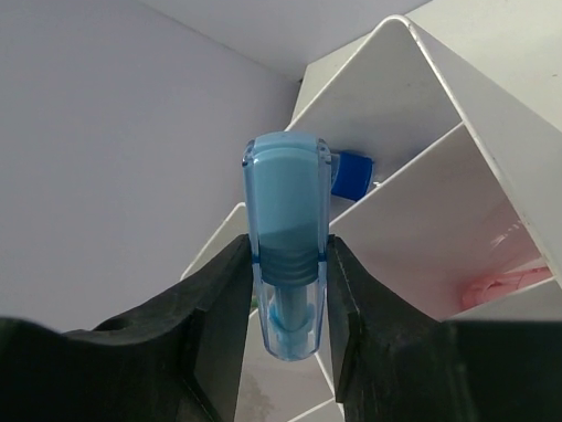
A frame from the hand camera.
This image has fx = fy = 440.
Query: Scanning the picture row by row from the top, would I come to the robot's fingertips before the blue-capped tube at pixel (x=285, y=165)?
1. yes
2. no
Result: 2. no
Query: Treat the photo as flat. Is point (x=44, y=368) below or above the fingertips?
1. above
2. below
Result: 2. below
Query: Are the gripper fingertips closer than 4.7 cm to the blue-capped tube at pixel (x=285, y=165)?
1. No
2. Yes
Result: 2. Yes
